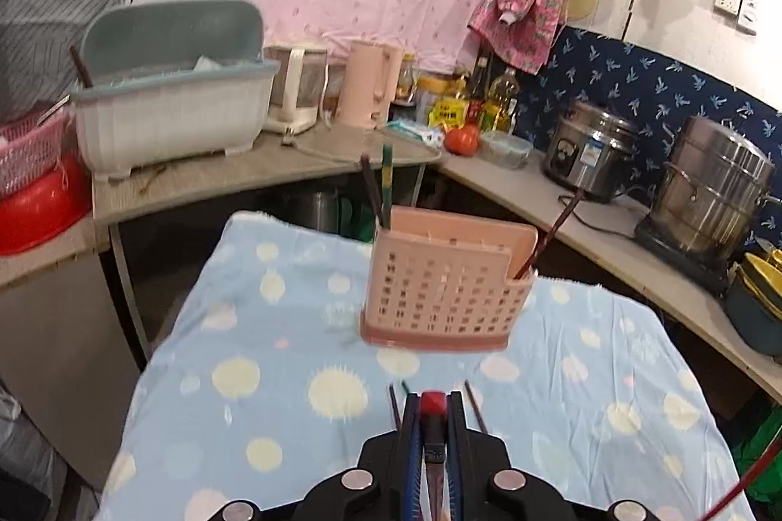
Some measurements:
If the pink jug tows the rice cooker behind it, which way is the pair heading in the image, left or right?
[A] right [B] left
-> [B] left
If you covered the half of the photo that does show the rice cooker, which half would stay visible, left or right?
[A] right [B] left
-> [B] left
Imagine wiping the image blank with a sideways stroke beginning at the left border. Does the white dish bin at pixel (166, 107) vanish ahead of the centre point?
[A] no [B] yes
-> [B] yes
